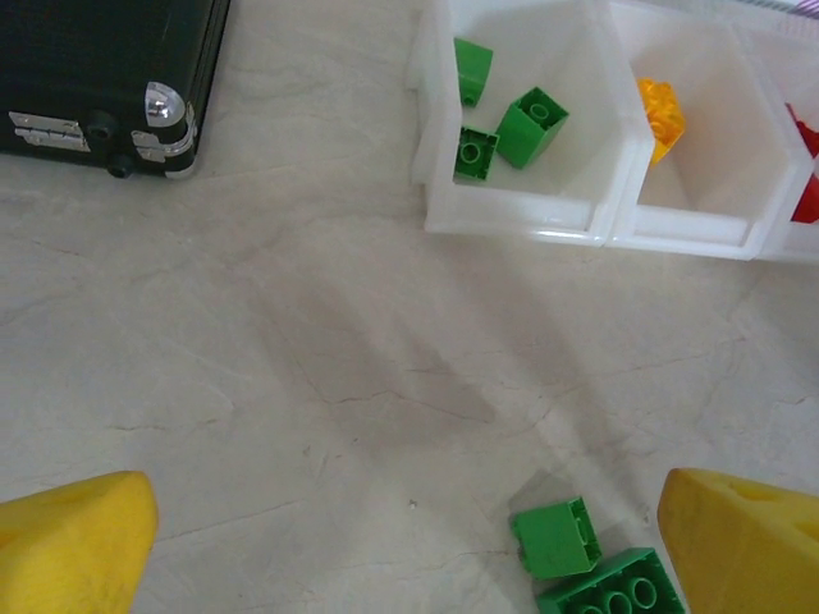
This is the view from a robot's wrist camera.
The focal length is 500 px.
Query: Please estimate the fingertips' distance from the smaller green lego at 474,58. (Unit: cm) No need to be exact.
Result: 36
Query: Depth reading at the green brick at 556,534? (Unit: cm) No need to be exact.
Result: 24
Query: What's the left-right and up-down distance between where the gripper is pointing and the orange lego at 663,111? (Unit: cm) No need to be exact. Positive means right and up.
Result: 20, 4
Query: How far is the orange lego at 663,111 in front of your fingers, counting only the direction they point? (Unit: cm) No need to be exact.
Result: 34
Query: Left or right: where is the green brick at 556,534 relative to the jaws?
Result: right
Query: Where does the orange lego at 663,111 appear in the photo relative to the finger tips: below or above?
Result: above
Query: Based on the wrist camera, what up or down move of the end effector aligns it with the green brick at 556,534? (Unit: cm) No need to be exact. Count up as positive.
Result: -13
